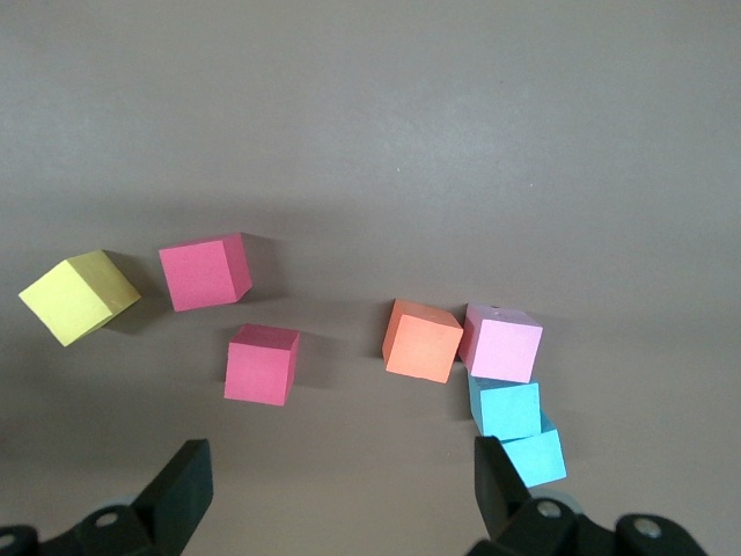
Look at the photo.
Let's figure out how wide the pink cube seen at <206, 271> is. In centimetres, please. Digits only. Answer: 7.8
